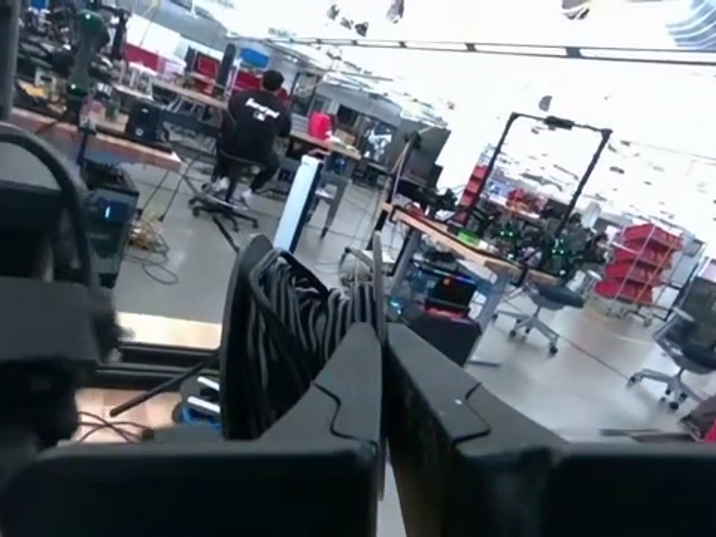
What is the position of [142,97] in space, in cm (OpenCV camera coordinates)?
(-97.6, -77.4, 210.1)

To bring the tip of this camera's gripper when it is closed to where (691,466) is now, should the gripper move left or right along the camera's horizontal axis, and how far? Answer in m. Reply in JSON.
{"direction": "right", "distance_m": 0.019}

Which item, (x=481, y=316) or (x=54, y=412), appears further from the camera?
(x=481, y=316)

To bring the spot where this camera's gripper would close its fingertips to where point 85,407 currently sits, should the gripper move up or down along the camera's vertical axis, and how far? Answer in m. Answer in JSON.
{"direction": "down", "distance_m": 0.125}

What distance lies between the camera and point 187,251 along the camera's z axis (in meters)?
3.349

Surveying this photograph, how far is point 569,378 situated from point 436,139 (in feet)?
6.996

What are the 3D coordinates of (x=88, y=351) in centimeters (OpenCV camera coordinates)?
(-9.9, 3.1, 17.1)

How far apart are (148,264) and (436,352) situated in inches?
122.01

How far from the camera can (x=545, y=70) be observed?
477.7 cm

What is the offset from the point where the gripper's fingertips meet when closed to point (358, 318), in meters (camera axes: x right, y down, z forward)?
(-0.004, -0.006, 0.005)

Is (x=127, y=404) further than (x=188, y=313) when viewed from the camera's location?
No

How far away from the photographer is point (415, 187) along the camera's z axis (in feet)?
12.509

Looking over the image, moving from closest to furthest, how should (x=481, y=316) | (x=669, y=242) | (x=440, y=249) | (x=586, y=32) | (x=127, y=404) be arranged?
(x=127, y=404) → (x=481, y=316) → (x=440, y=249) → (x=586, y=32) → (x=669, y=242)

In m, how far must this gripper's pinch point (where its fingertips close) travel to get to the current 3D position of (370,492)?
0.075

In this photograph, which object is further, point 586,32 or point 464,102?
point 464,102

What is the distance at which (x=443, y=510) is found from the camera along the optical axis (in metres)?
0.063

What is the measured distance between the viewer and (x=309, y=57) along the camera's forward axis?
5227 mm

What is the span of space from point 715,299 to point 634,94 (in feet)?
6.718

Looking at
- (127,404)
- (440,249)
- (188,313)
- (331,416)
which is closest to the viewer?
(331,416)

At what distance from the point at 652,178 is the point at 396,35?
2976mm

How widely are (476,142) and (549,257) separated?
1.607 meters

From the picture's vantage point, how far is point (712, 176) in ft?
15.589

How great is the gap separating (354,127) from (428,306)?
9.340 feet

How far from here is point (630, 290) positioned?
5059mm

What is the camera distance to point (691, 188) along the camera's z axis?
481.0cm

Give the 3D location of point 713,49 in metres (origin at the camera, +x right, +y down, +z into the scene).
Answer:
(2.361, -1.454, 3.280)

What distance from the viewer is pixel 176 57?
4.690 meters
